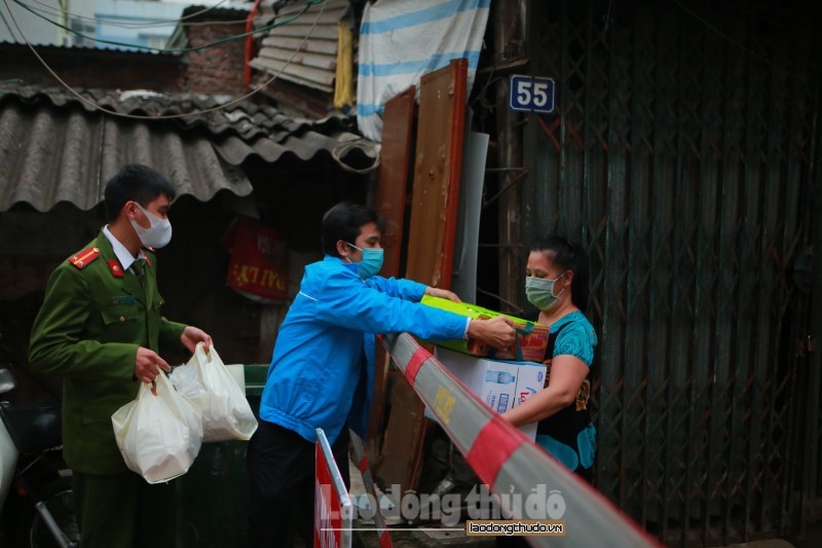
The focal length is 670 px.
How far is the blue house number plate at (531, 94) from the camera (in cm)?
398.0
